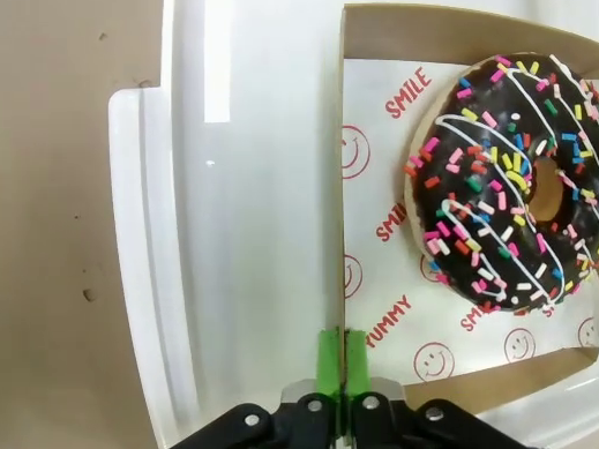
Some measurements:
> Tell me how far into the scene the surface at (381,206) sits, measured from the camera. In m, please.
Looks like 0.148 m.
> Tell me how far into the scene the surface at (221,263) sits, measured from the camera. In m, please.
Looks like 0.145 m.
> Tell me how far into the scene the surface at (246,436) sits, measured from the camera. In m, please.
Looks like 0.088 m.
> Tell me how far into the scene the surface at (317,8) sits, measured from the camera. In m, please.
Looks like 0.132 m.
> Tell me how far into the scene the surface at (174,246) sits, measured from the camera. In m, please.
Looks like 0.122 m.
